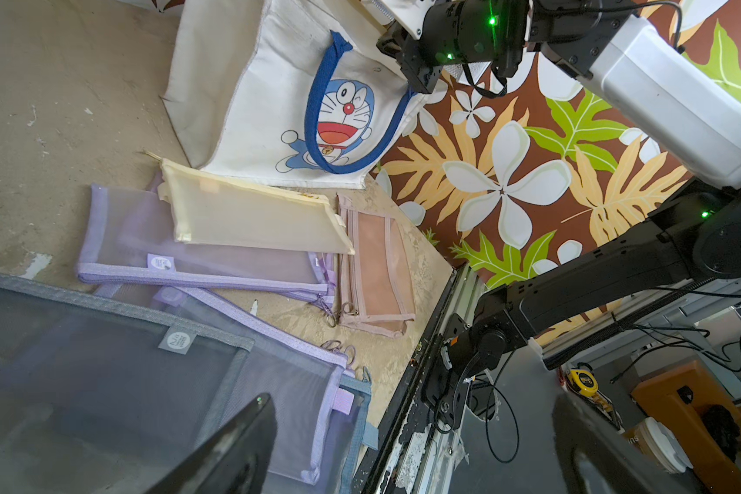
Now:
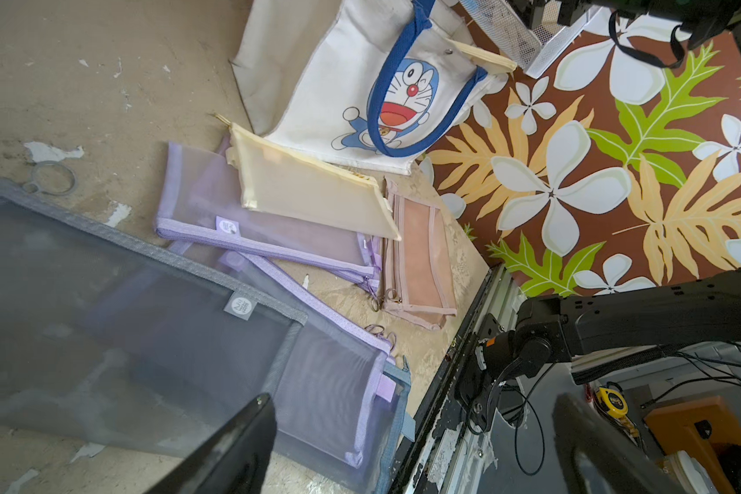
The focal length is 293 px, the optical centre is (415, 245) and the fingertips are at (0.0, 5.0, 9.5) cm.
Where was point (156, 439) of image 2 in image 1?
[89, 489]
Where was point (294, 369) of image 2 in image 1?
[242, 397]
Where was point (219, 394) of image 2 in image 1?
[157, 433]
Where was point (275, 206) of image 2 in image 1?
[213, 237]
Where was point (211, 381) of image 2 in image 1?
[148, 421]
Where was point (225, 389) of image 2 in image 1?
[164, 428]
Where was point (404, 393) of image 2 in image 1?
[364, 404]
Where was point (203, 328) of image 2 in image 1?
[137, 369]
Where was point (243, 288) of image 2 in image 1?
[180, 323]
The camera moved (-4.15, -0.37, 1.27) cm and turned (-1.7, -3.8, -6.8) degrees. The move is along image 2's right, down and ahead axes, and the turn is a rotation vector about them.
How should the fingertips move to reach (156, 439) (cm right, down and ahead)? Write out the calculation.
In image 1: (89, 489)
Lens distortion: small
With the camera's turn undone = (89, 489) rotated by (1.7, 3.8, 6.8) degrees = (113, 423)
Disparity in x = 113 - 156 = -43 px
Pixels from centre = 113 - 415 = -302 px
Depth = (focal length * move right - pixels from centre * move ahead) / disparity = (293 * (-4.15) - (-302) * 1.27) / (-43) = (-1215.95 - (-383.54)) / (-43) = -832.41 / (-43) = 19.4 cm
Right of the camera ≈ -17.2 cm
Down from the camera ≈ 12.1 cm
Offset = (right, down, depth) - fingertips = (-17.2, 12.1, 19.4) - (0.0, 5.0, 9.5) = (-17.2, 7.1, 9.9) cm
Is that point where the fingertips would close? no
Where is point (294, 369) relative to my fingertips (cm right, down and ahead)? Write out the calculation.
In image 1: (242, 397)
Lens distortion: small
With the camera's turn undone = (242, 397) rotated by (1.7, 3.8, 6.8) degrees = (254, 362)
Disparity in x = 254 - 294 = -40 px
Pixels from centre = 254 - 415 = -161 px
Depth = (focal length * move right - pixels from centre * move ahead) / disparity = (293 * (-4.15) - (-161) * 1.27) / (-40) = (-1215.95 - (-204.47)) / (-40) = -1011.48 / (-40) = 25.3 cm
Right of the camera ≈ -10.5 cm
Down from the camera ≈ 10.0 cm
Offset = (right, down, depth) - fingertips = (-10.5, 10.0, 25.3) - (0.0, 5.0, 9.5) = (-10.5, 5.0, 15.8) cm
Is that point where the fingertips would close? no
